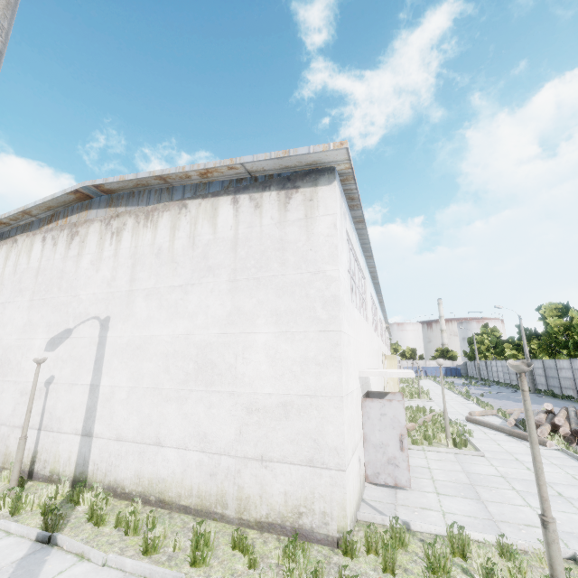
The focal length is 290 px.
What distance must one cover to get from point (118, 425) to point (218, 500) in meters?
3.36

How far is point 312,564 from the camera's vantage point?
486 centimetres

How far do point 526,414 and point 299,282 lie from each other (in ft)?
14.9

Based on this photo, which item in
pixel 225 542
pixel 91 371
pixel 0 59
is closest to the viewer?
pixel 0 59

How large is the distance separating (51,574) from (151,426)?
2.87 m

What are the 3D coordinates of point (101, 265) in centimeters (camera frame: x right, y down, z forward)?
(-598, -76, 922)

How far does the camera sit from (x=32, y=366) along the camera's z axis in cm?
924

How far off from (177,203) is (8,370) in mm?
8002

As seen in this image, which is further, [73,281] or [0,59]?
[73,281]

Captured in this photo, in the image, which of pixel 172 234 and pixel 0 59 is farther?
pixel 172 234

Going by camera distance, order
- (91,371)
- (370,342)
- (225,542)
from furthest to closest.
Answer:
(370,342) > (91,371) > (225,542)

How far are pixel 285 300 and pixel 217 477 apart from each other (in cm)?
416

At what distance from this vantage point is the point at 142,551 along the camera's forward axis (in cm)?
501

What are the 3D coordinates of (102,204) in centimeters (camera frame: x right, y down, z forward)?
(-640, -290, 991)

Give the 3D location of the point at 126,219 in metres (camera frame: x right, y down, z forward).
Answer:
(-5.22, -2.26, 9.31)

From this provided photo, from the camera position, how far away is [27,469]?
8.29 m

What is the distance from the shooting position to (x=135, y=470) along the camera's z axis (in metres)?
7.07

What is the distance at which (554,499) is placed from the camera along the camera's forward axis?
23.7ft

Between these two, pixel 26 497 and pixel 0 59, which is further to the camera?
pixel 26 497

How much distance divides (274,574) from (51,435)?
771 centimetres

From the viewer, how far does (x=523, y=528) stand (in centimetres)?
596

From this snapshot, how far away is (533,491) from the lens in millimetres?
7680

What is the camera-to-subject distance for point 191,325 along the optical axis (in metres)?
7.49
